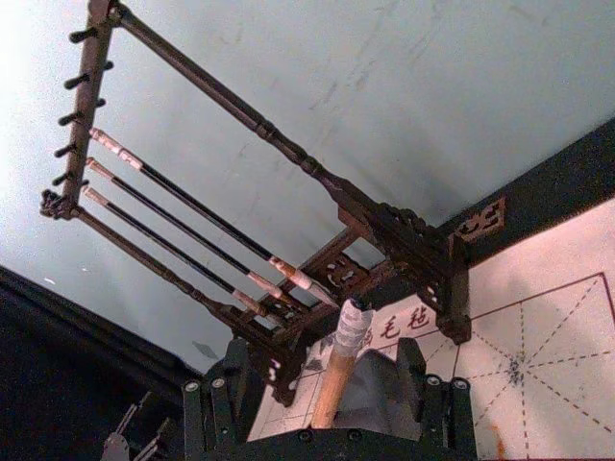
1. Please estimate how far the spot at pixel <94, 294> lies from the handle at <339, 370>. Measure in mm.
872 mm
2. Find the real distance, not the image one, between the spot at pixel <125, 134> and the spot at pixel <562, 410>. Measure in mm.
512 mm
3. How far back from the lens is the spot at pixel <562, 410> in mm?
186 mm
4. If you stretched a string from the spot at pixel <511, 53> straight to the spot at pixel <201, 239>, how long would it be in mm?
304 mm
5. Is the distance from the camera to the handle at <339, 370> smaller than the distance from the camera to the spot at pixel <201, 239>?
Yes
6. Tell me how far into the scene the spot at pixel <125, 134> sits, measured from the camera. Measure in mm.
483 mm
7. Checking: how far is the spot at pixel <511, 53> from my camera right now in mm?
284 mm
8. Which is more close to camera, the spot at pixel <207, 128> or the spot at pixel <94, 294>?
The spot at pixel <207, 128>
